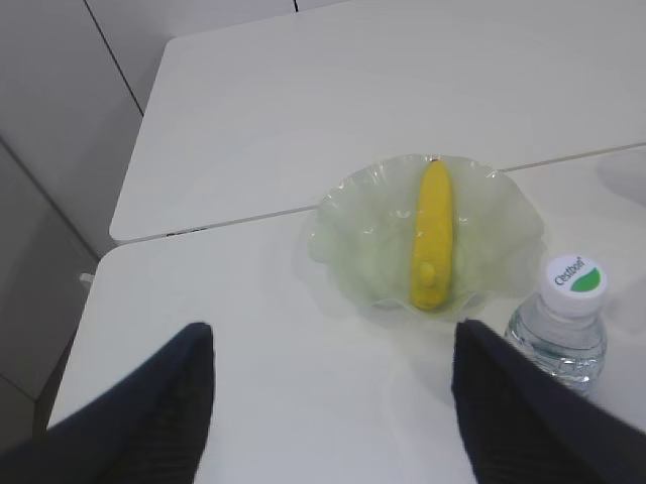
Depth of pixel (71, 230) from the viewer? 1399 millimeters or so.
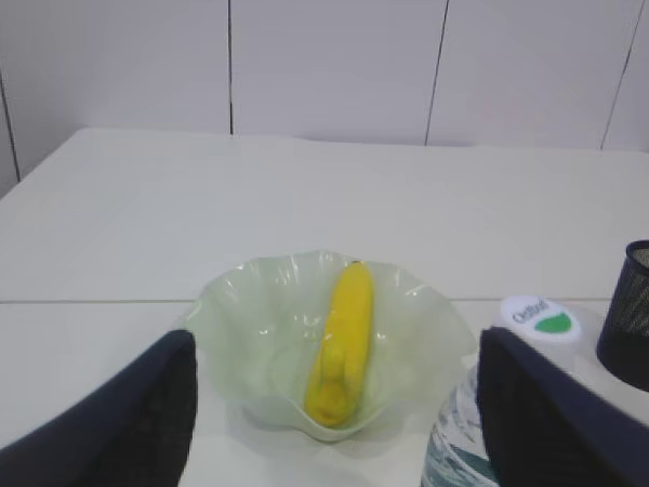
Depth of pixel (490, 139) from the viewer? 1096 millimeters or so.
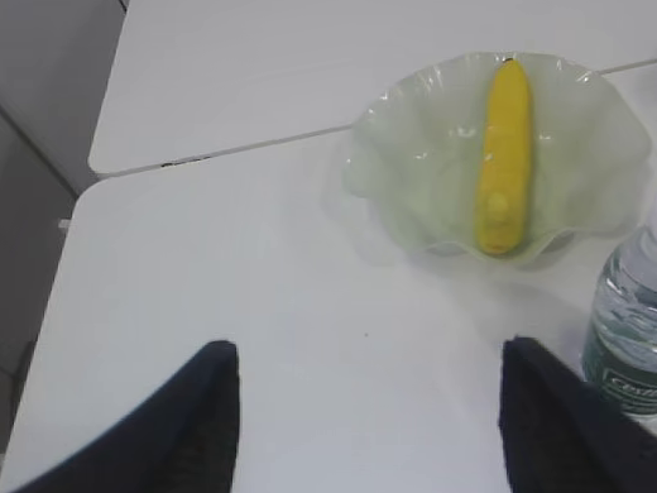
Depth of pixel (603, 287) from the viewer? 294 millimeters or so.
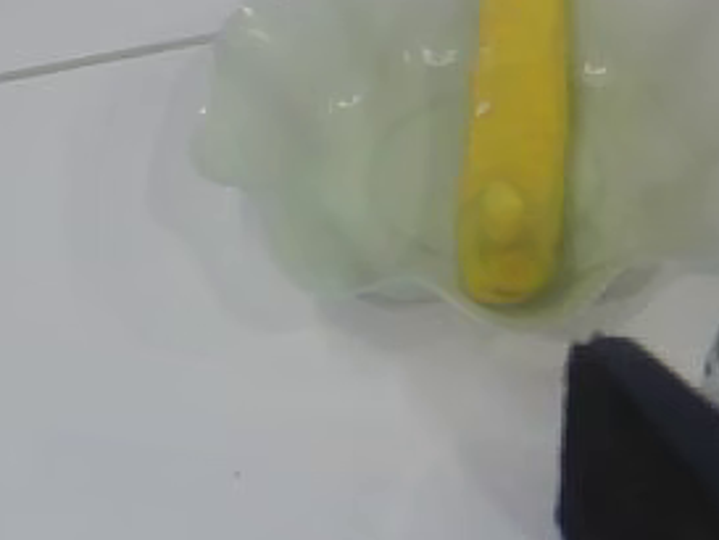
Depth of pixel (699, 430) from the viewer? 104 millimeters or so.
